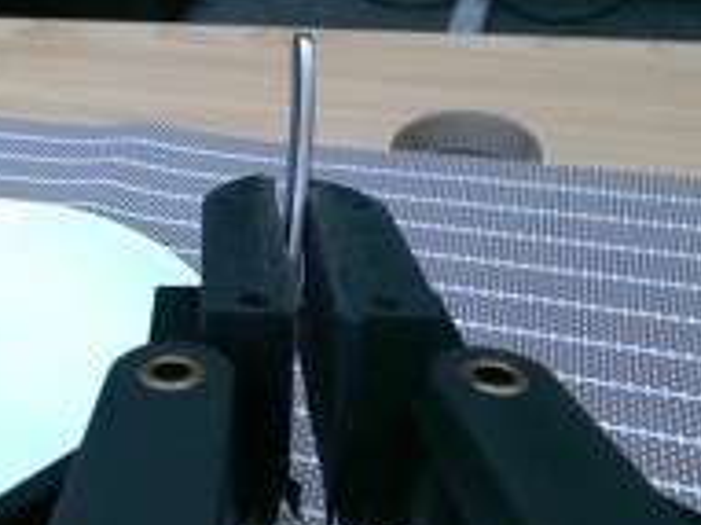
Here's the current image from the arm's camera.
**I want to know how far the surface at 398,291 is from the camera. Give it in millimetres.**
81 millimetres.

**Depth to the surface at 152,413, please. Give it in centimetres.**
The camera is 6 centimetres from the surface at 152,413.

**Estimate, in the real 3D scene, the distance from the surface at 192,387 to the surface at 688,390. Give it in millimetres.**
Estimated: 171 millimetres.

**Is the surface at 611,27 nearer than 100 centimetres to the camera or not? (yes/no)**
no

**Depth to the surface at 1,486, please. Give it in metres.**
Depth: 0.18 metres.

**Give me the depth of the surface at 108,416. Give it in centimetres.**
Roughly 6 centimetres from the viewpoint.

